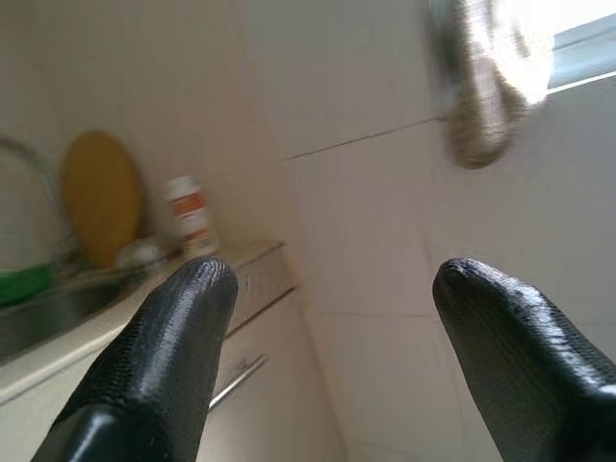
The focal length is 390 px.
The distance between the camera and the point at (527, 319) comes out to 6.6 cm.
From the viewpoint of this photo, the point at (423, 124) is 41.2 cm away.
In this image, the depth of the point at (532, 360) is roughly 6.3 cm.
The point at (507, 53) has a depth from the camera of 39.3 cm.
The distance from the camera to the point at (580, 340) is 6.1 cm.
The distance between the camera and the point at (124, 356) comes out to 6.0 cm.
The camera is separated from the point at (532, 59) by 39.2 cm.
The point at (507, 53) and the point at (527, 319) sit about 41.3 cm from each other.
